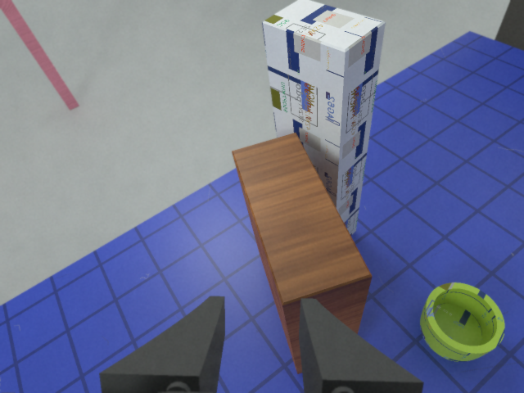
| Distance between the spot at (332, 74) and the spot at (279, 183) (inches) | 2.3 |
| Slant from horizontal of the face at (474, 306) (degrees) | 86 |
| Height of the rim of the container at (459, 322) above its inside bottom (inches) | 0.9 |
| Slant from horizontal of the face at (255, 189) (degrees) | 0 |
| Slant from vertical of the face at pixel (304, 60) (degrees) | 0 |
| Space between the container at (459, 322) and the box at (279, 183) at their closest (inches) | 1.9 |
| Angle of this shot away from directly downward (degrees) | 39 |
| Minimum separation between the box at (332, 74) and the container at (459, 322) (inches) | 2.9 |
